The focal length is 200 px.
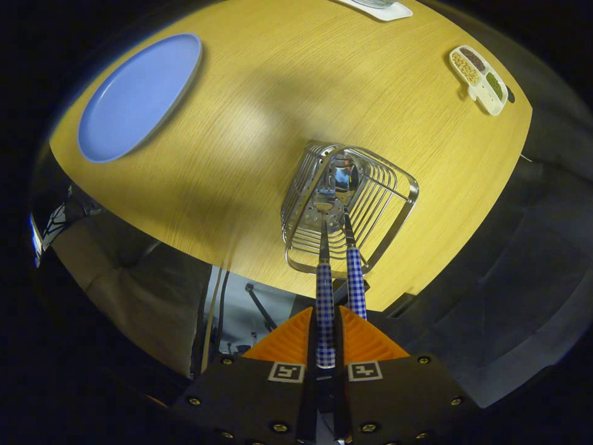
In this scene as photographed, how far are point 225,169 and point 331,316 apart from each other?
0.197 meters

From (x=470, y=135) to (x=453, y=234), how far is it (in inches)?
8.34

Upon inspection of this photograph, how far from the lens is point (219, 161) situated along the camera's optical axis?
206 mm

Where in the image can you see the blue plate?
(138, 96)

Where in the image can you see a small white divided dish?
(479, 79)

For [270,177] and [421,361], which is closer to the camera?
[421,361]

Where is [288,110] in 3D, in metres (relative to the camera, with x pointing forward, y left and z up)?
(0.188, 0.014, 0.141)

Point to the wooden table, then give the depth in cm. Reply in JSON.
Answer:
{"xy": [274, 93], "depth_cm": 17.5}

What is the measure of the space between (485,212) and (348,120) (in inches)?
13.74

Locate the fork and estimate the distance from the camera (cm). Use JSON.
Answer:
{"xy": [324, 290], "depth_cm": 12.7}

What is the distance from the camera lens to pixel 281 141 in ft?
0.667

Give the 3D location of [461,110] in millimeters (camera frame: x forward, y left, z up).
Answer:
(170, -236, 201)

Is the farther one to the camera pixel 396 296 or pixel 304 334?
pixel 396 296

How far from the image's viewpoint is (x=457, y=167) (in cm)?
22.1

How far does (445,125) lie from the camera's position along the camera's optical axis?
0.188 m

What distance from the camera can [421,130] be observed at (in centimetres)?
19.5

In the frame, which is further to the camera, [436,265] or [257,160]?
[436,265]

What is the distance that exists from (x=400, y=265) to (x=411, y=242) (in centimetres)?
5.2

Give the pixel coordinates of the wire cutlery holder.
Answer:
(388, 185)

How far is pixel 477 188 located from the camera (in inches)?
9.37

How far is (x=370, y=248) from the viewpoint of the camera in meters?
0.269

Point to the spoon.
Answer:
(356, 278)

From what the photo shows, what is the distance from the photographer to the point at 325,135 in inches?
7.97
